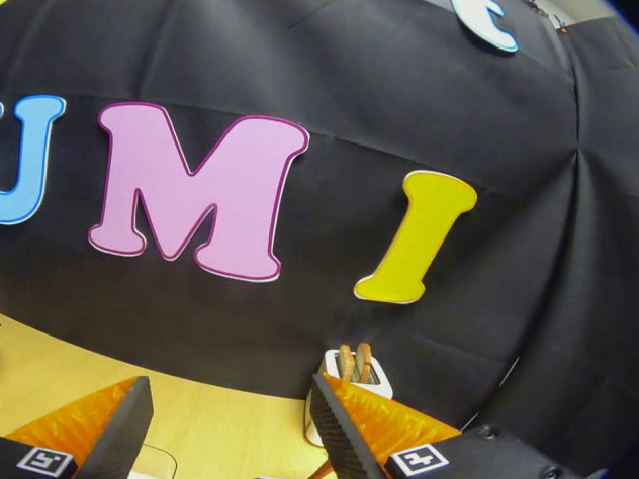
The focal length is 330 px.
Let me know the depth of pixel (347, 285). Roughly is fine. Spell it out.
Fifty-nine centimetres
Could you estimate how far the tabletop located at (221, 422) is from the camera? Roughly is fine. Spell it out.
Fifty-one centimetres
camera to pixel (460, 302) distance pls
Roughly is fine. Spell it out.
Sixty-two centimetres
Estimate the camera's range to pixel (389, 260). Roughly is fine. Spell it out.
Fifty-eight centimetres
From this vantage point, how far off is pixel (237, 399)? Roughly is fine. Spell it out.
Sixty-one centimetres
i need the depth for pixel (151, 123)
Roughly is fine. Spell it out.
Forty-four centimetres
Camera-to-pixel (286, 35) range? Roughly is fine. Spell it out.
Forty-six centimetres
